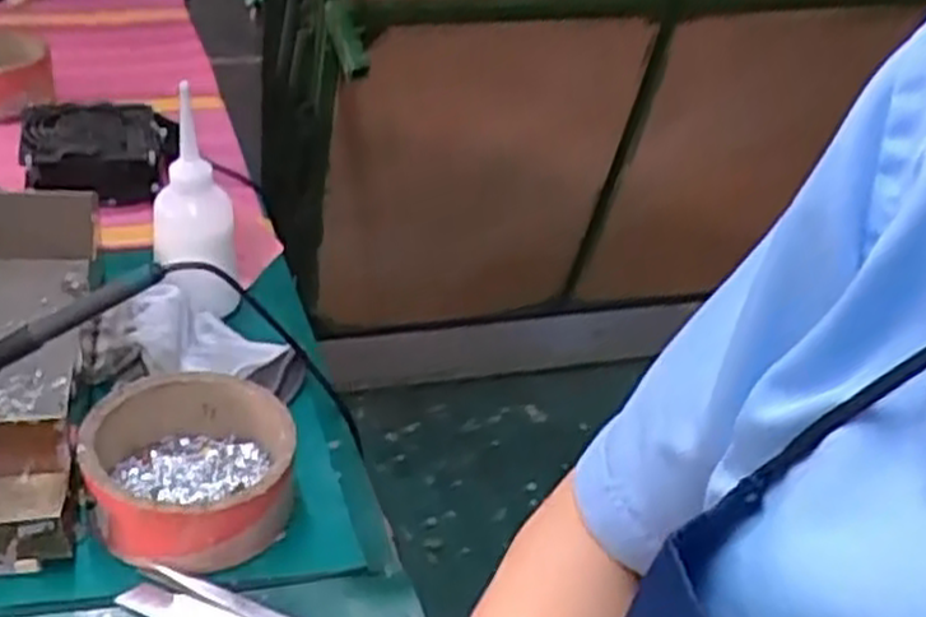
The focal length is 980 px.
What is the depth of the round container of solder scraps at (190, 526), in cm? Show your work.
Opposite edges: (76, 458), (295, 458)
Physical size: about 13.0 cm
Apparent size = 295 - 76 = 219 px
Depth = focal length * physical size / apparent size = 980 * 13.0 / 219 = 58.2 cm
